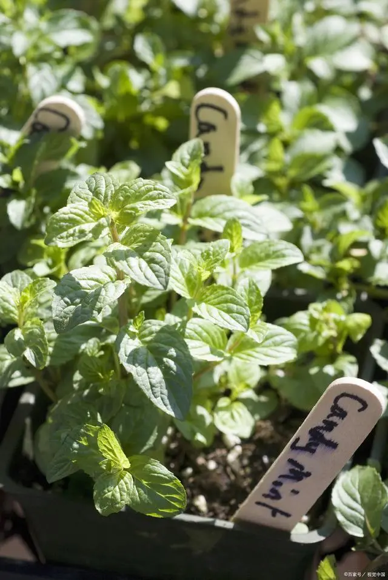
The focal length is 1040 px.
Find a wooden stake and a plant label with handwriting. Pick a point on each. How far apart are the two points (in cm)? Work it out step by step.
Wooden stake: pixel (216, 138), depth ≈ 36.5 cm
Plant label with handwriting: pixel (314, 454), depth ≈ 30.9 cm
Gap across the image ≈ 10.6 cm
Depth gap = 36.5 - 30.9 = 5.6 cm
Distance = √(gap across the image² + depth gap²) = √(10.6² + 5.6²) = 12.0 cm
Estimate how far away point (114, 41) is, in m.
0.49
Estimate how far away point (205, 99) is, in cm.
35.3
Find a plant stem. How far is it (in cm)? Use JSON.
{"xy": [120, 276], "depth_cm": 30.7}
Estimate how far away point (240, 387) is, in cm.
35.0
